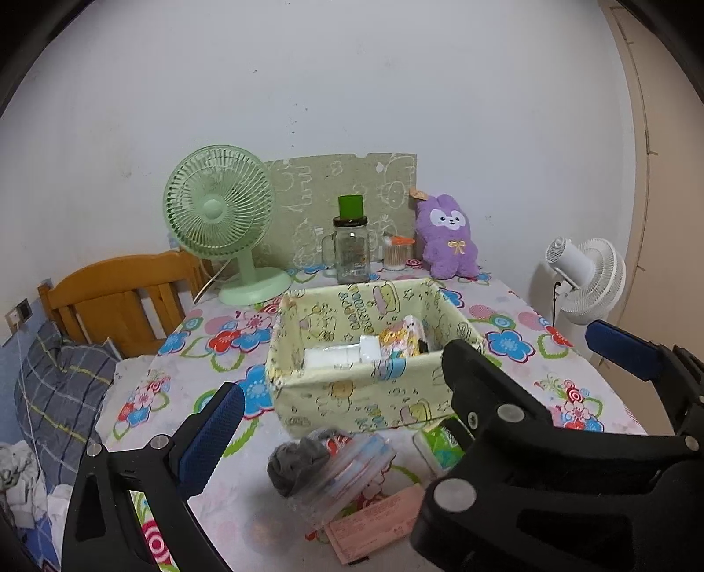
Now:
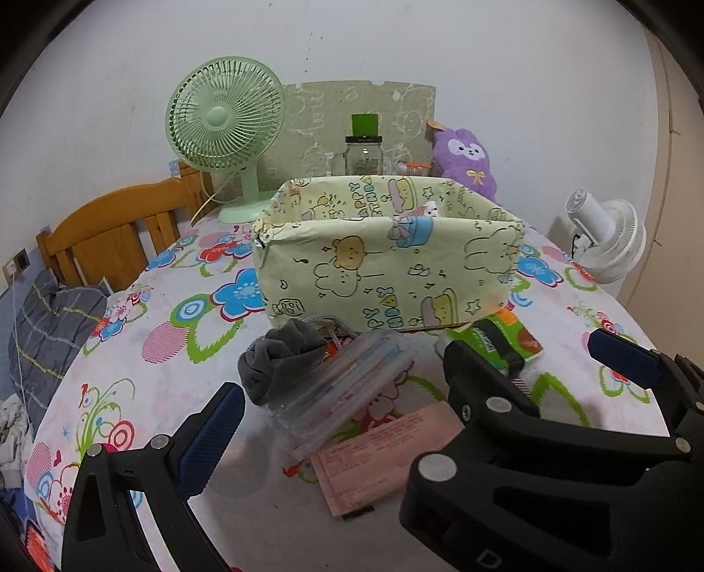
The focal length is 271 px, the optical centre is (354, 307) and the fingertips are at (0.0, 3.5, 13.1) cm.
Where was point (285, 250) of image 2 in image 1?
[294, 390]
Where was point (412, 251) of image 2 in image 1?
[390, 382]
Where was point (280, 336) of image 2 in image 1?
[297, 452]
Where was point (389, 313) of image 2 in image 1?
[375, 419]
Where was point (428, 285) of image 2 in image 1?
[404, 399]
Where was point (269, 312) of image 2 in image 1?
[282, 422]
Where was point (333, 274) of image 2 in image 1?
[331, 402]
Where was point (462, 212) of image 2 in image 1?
[437, 317]
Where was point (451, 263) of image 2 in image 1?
[422, 384]
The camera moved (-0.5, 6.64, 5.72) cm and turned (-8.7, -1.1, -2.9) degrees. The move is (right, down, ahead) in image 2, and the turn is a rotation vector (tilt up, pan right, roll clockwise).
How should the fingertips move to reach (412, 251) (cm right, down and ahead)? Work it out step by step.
Same point in image 1: (390, 382)
Lens distortion: small
With the camera's turn undone = (390, 382) rotated by (8.7, 1.1, 2.9) degrees = (391, 341)
Disparity in y = 341 - 251 = 90 px
Pixels from centre = 341 - 307 = 34 px
Depth = (focal length * move down - pixels from centre * move ahead) / disparity = (271 * 6.64 - 34 * 5.72) / 90 = (1799.44 - 194.48) / 90 = 1604.96 / 90 = 17.8 cm
Right of the camera = (x - centre x) * depth / focal length = (412 - 354) * 17.8 / 271 = 3.8 cm
Down from the camera = (y - centre y) * depth / focal length = (251 - 307) * 17.8 / 271 = -3.7 cm
Offset = (right, down, depth) - fingertips = (3.8, -3.7, 17.8) - (0.0, 3.5, 13.1) = (3.8, -7.2, 4.7) cm
Between the fingers? no
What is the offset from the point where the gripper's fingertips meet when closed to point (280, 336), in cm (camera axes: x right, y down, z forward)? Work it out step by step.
Same point in image 1: (297, 452)
Lens distortion: too large to triangulate
Estimated depth: about 14.9 cm
Right of the camera = (x - centre x) * depth / focal length = (280 - 354) * 14.9 / 271 = -4.1 cm
Down from the camera = (y - centre y) * depth / focal length = (336 - 307) * 14.9 / 271 = 1.6 cm
Offset = (right, down, depth) - fingertips = (-4.1, 1.6, 14.9) - (0.0, 3.5, 13.1) = (-4.1, -1.9, 1.8) cm
Between the fingers? no
